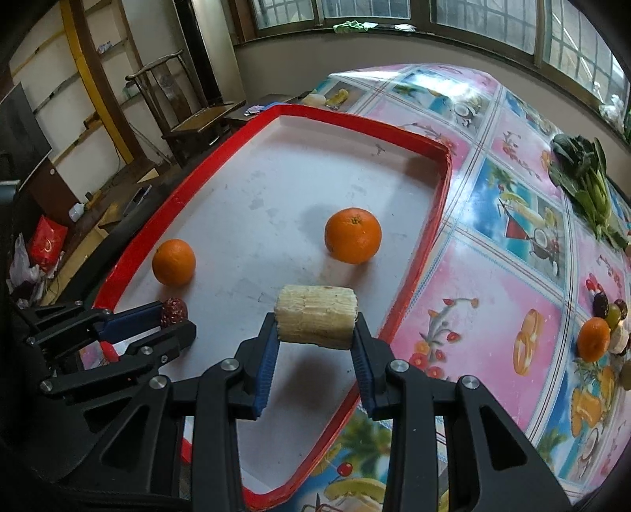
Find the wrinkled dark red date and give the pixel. <174, 310>
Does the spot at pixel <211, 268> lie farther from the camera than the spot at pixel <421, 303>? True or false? true
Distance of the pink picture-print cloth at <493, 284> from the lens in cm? 13.7
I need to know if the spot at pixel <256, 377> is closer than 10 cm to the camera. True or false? true
